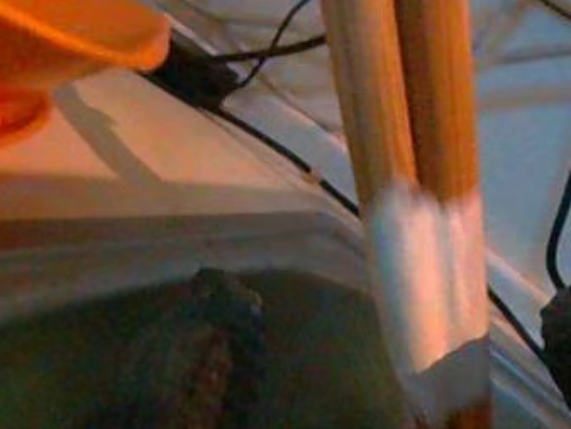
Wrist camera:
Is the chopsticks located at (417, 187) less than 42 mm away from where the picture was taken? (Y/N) N
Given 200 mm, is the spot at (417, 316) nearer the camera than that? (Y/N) Y
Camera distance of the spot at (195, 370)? about 75 mm
